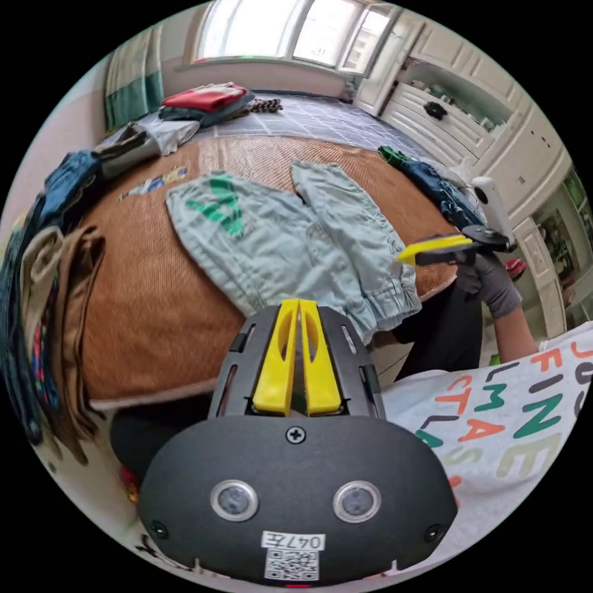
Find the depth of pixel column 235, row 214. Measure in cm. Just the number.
31
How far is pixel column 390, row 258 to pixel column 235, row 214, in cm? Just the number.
34
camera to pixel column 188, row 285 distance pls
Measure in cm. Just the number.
24
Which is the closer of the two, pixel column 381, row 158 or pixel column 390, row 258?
pixel column 390, row 258
